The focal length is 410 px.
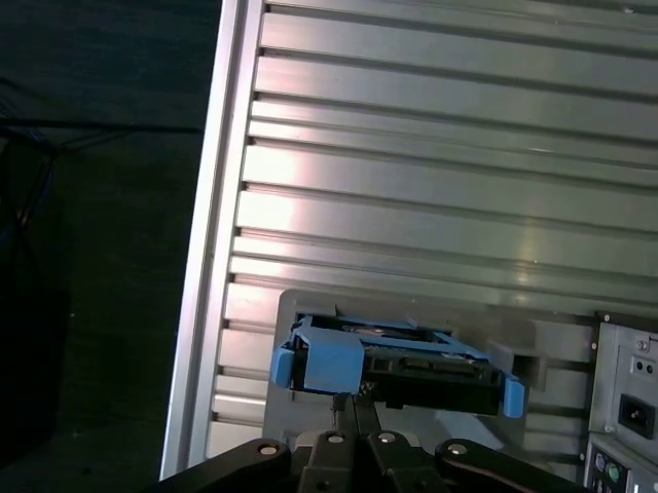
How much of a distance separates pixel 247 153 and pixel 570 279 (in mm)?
299

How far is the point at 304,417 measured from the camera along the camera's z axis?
332 millimetres

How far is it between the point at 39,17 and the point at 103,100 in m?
0.32

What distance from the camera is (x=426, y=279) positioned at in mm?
347

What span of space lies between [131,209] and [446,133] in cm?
104.7

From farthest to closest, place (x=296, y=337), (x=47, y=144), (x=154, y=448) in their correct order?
(x=154, y=448) > (x=47, y=144) > (x=296, y=337)

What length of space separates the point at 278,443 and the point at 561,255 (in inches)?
12.78

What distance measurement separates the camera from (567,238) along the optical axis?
1.139 ft

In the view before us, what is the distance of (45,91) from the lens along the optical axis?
1.19 m

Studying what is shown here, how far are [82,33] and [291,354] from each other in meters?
1.43

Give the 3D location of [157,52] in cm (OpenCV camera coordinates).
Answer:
(-50.7, -58.7, 119.3)

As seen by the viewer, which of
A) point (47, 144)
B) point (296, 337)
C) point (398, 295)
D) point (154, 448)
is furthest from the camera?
point (154, 448)

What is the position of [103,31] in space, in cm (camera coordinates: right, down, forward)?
(-67.5, -65.8, 120.1)

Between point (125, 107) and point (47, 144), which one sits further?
point (125, 107)

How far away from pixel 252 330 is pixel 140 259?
93.0 cm

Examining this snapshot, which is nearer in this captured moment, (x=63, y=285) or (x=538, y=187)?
(x=538, y=187)

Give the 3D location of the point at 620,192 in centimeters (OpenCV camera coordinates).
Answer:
(25.2, -5.1, 34.8)

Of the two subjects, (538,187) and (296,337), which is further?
(538,187)

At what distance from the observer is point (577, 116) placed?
34.9 centimetres

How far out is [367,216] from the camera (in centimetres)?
34.8

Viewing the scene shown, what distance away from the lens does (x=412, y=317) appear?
1.110 feet

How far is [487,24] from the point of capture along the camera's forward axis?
35.0 centimetres

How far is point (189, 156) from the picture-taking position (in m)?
1.16
